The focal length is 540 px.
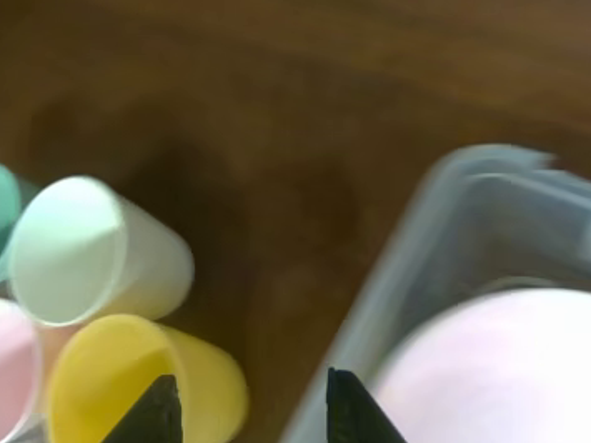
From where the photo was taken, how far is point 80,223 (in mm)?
288

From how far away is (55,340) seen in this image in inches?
10.22

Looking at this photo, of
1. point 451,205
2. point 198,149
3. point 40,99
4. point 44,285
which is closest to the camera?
point 451,205

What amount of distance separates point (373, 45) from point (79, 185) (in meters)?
0.189

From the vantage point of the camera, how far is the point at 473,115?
29.5 cm

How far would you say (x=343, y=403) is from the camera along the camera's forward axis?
7.8cm

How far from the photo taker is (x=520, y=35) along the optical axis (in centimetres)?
29.6

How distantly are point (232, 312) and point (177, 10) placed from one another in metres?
0.230

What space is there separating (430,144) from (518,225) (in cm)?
9.5

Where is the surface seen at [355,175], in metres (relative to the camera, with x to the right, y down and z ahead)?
(0.033, -0.026, 0.310)

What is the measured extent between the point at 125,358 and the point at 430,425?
14.3 cm

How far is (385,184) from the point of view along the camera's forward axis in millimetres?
302

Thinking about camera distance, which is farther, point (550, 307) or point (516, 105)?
point (516, 105)

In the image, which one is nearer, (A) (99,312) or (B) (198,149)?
(A) (99,312)

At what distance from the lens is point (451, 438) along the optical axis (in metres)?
0.205

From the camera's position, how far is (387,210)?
0.298 meters

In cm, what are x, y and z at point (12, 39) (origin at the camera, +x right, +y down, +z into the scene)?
(-25.7, -16.5, 45.9)

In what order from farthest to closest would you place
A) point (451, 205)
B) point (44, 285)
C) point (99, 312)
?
point (44, 285), point (99, 312), point (451, 205)

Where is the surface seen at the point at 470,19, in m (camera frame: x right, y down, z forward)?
(0.097, -0.113, 0.309)

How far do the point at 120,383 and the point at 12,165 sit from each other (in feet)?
0.809

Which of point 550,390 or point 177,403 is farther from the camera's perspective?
point 550,390

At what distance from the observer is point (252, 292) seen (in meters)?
0.315

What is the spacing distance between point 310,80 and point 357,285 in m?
0.130
